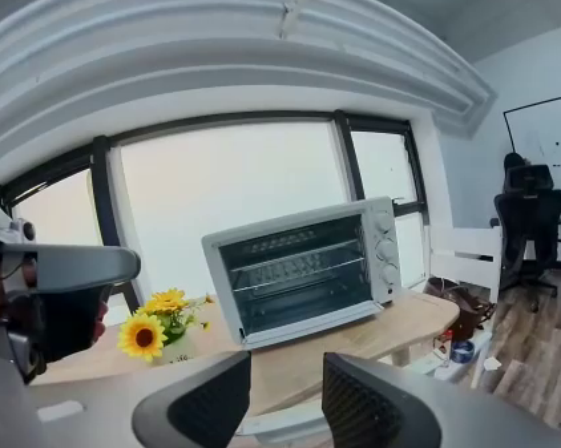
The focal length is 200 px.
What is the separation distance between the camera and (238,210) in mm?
1322

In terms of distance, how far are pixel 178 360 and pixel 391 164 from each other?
2.101m

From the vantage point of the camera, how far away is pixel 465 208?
169.4cm

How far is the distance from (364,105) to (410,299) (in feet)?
5.267

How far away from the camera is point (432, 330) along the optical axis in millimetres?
302

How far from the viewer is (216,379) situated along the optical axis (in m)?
0.064

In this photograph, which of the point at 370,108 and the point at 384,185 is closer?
the point at 370,108

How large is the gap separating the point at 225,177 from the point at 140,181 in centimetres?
55.0

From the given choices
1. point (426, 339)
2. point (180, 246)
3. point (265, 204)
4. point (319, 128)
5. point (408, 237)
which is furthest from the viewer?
point (408, 237)

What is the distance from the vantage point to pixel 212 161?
129.3cm

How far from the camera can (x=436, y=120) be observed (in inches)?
63.72

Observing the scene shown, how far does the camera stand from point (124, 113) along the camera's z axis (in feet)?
2.968

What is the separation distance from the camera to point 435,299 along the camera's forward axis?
0.401 metres

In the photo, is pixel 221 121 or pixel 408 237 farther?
pixel 408 237

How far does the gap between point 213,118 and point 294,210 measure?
0.842 meters

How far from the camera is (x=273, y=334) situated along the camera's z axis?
1.300 feet

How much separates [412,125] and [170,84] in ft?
7.029

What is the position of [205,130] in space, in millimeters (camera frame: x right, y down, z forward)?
(-506, -642, 1295)

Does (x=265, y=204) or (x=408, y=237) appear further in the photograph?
(x=408, y=237)

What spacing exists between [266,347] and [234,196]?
107.3cm

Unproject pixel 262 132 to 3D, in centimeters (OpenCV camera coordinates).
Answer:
(-13.0, -66.7, 142.0)

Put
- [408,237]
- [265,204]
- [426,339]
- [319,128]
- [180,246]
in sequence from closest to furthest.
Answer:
1. [426,339]
2. [180,246]
3. [265,204]
4. [319,128]
5. [408,237]

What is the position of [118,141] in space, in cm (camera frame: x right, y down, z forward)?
(-103.3, -56.5, 108.3)
